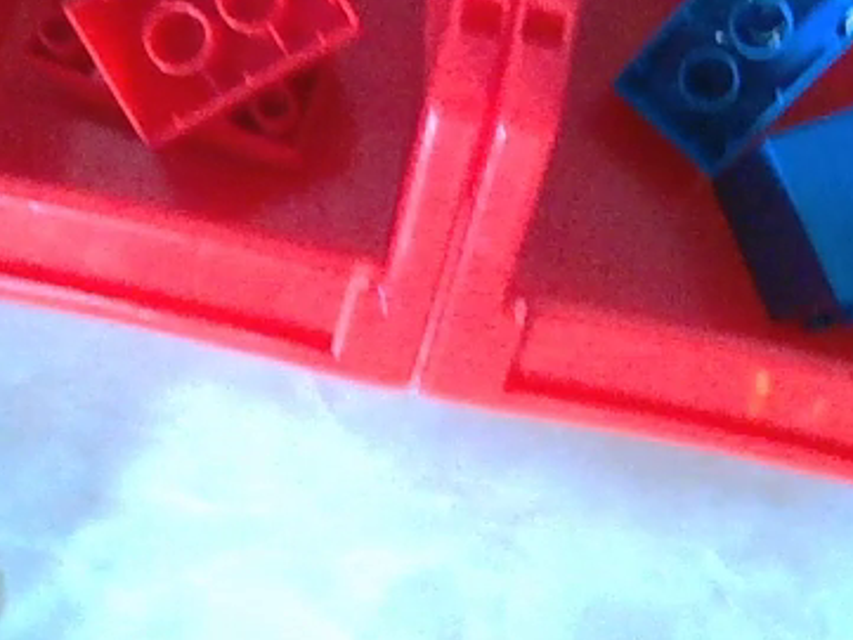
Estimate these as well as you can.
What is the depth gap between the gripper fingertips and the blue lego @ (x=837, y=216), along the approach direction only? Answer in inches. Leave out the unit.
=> 4.3
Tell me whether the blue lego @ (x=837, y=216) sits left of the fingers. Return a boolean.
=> false
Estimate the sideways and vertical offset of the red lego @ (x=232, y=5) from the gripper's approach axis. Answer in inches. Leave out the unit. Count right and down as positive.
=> -1.6, -1.4
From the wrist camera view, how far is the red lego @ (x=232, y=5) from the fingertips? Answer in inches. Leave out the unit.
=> 4.9
